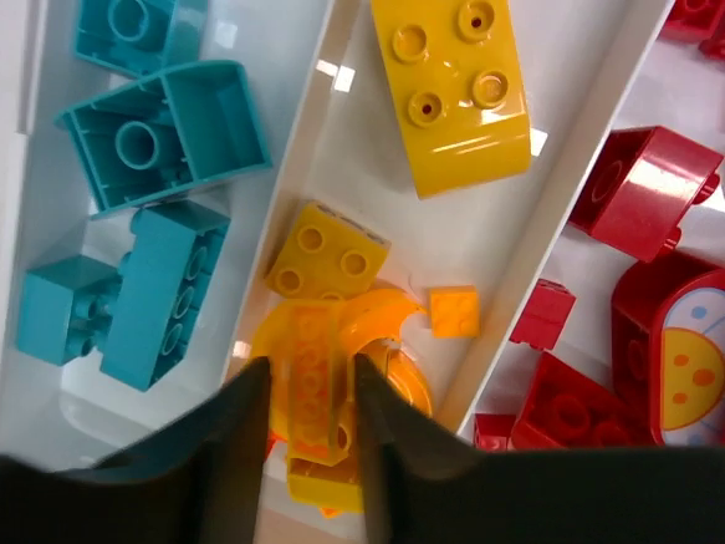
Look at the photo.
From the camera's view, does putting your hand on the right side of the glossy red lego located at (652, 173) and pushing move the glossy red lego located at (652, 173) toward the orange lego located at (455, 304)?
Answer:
yes
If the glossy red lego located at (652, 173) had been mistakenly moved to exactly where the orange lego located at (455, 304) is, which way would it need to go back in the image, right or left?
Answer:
right
